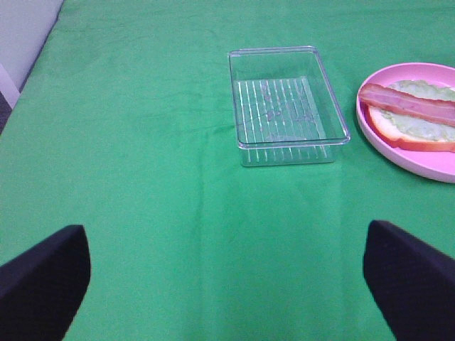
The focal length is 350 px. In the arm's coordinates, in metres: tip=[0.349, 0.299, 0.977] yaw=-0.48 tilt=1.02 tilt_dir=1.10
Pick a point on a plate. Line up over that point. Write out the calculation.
Plate: pixel (431, 165)
Spot straight below the gripper: below the picture
Gap right in the picture ≈ 0.257 m
Gap up in the picture ≈ 0.207 m
Picture right, in the arm's axes = (cos(yaw), sin(yaw)) = (cos(-0.48), sin(-0.48)) = (0.887, -0.462)
Picture up, in the arm's axes = (-sin(yaw), cos(yaw)) = (0.462, 0.887)
Move = gap right × picture right + gap up × picture up = 0.257 × (0.887, -0.462) + 0.207 × (0.462, 0.887) = (0.324, 0.065) m
New position = tip + move = (0.349, 0.299) + (0.324, 0.065) = (0.673, 0.364) m
Length of the move = √(0.324² + 0.065²) = 0.330 m
Lined up before moving (within 0.02 m)? 0.330 ≥ 0.02, so no
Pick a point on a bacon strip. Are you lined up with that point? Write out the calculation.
Bacon strip: pixel (391, 99)
Spot straight below the gripper: below the picture
Gap right in the picture ≈ 0.225 m
Gap up in the picture ≈ 0.300 m
Picture right, in the arm's axes = (cos(yaw), sin(yaw)) = (cos(-0.48), sin(-0.48)) = (0.887, -0.462)
Picture up, in the arm's axes = (-sin(yaw), cos(yaw)) = (0.462, 0.887)
Move = gap right × picture right + gap up × picture up = 0.225 × (0.887, -0.462) + 0.300 × (0.462, 0.887) = (0.338, 0.162) m
New position = tip + move = (0.349, 0.299) + (0.338, 0.162) = (0.687, 0.461) m
Length of the move = √(0.338² + 0.162²) = 0.375 m
Lined up (within 0.02 m)? 0.375 ≥ 0.02, so no
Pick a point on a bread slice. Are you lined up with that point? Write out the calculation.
Bread slice: pixel (381, 126)
Spot straight below the gripper: below the picture
Gap right in the picture ≈ 0.204 m
Gap up in the picture ≈ 0.260 m
Picture right, in the arm's axes = (cos(yaw), sin(yaw)) = (cos(-0.48), sin(-0.48)) = (0.887, -0.462)
Picture up, in the arm's axes = (-sin(yaw), cos(yaw)) = (0.462, 0.887)
Move = gap right × picture right + gap up × picture up = 0.204 × (0.887, -0.462) + 0.260 × (0.462, 0.887) = (0.301, 0.136) m
New position = tip + move = (0.349, 0.299) + (0.301, 0.136) = (0.650, 0.435) m
Length of the move = √(0.301² + 0.136²) = 0.330 m
Lined up (within 0.02 m)? 0.330 ≥ 0.02, so no
